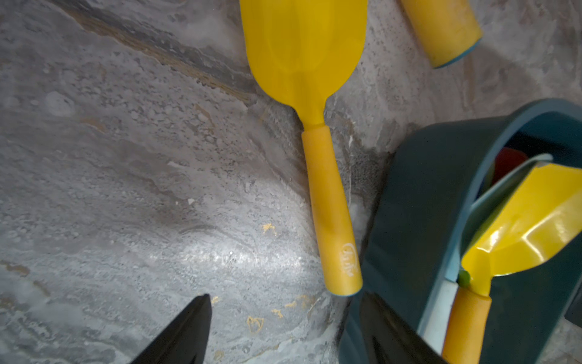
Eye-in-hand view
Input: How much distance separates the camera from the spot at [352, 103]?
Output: 13.6 cm
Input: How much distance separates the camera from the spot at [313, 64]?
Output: 10.9 cm
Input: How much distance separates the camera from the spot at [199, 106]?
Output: 10.9 cm
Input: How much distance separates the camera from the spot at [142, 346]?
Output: 13.1 cm
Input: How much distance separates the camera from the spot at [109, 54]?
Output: 9.3 cm
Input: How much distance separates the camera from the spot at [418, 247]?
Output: 11.5 cm
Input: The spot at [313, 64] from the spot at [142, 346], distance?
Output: 19.2 cm
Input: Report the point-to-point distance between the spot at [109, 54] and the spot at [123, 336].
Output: 14.8 cm
